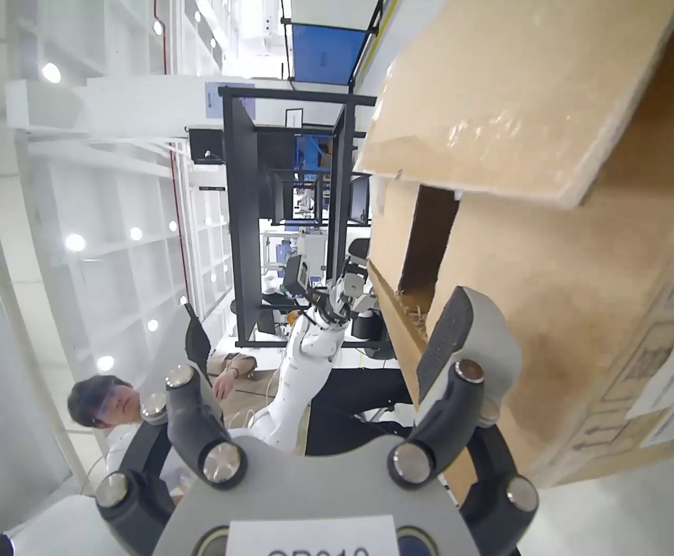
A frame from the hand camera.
The depth of point (130, 357) is 4.32 metres.
The camera is separated from point (95, 306) by 3.76 metres.
Depth comparison of point (355, 485) and point (524, 442): the farther is point (524, 442).
The distance from the camera to point (65, 365) is 2.99 metres.
Point (479, 198) sits 0.14 metres from the camera.
From where the picture was taken, point (552, 418) is about 0.09 metres away.
The distance separating point (65, 365) and point (524, 442) is roughly 4.56 metres.
